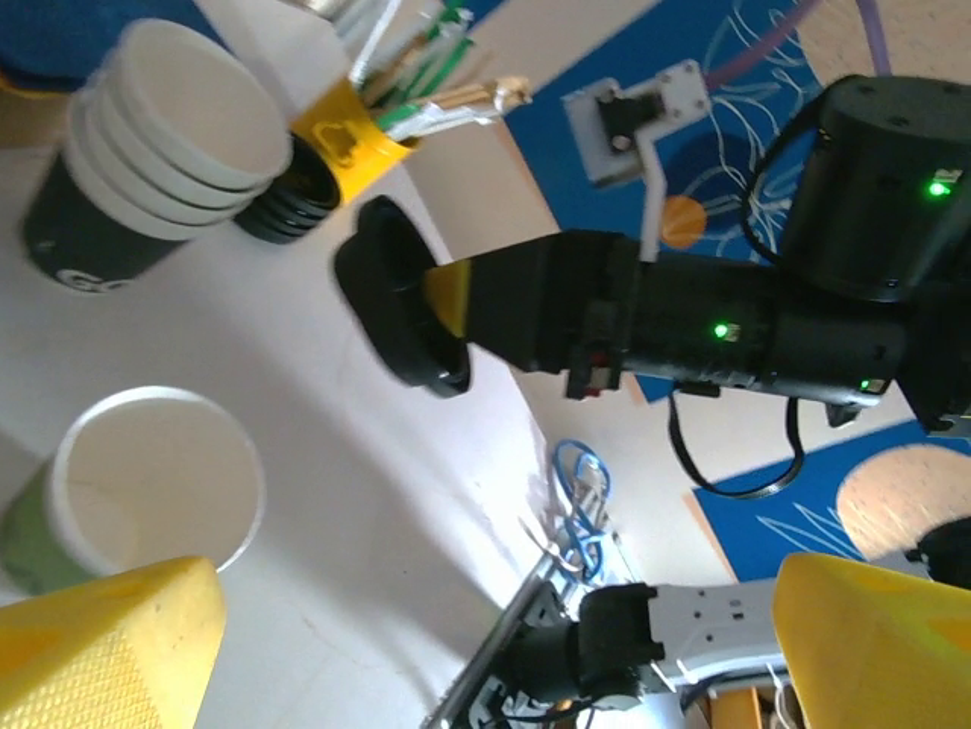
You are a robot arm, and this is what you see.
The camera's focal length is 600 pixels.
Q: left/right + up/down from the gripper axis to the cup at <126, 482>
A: 18.4 centimetres left / 11.1 centimetres down
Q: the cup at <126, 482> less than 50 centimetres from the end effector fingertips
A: Yep
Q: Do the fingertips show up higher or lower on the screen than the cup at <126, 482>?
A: Lower
